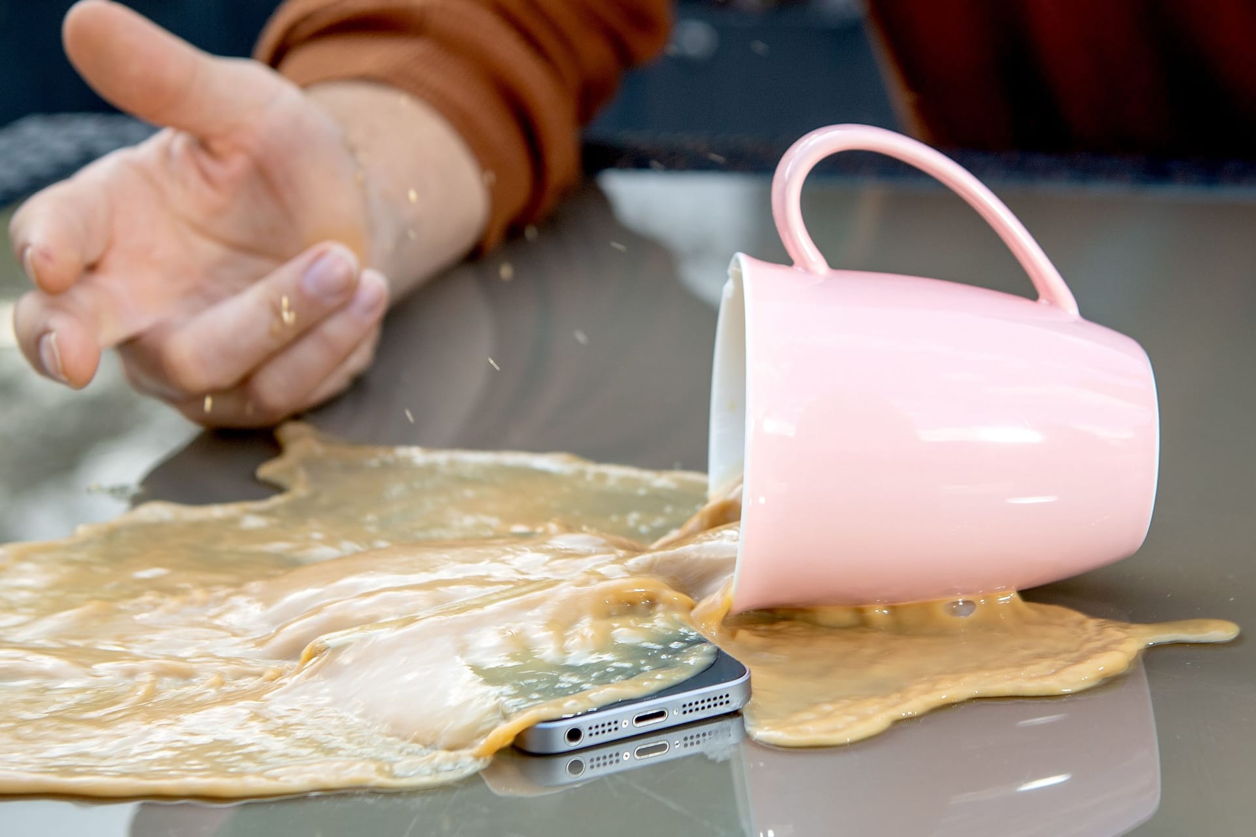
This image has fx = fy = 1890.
Q: what length is the mug handle at (926, 165)
A rough figure will do. Don't use digits.
A: Eighty-one millimetres.
Q: Let me know whether the mug handle at (926, 165) exceeds 60 millimetres in width.
A: No.
Q: In this picture, how far from the camera is the smartphone at (627, 753)? A rough figure will do. Don't use digits.
A: Four hundred seventeen millimetres.
